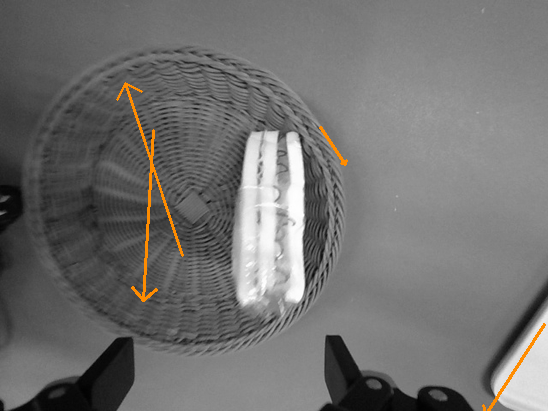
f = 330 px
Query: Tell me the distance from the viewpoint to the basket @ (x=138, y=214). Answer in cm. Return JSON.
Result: {"result_cm": 34.3}
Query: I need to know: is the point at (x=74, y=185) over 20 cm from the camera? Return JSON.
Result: {"result": true}
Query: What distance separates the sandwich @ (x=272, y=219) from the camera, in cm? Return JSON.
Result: {"result_cm": 25.2}
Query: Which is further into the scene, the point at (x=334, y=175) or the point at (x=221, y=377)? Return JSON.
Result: {"result": "point at (x=221, y=377)"}
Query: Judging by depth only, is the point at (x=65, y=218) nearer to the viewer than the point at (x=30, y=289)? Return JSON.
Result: {"result": true}
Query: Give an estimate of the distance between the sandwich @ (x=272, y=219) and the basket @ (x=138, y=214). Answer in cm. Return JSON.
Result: {"result_cm": 16.7}
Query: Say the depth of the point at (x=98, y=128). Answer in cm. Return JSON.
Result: {"result_cm": 31.4}
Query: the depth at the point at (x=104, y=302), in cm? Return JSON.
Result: {"result_cm": 33.5}
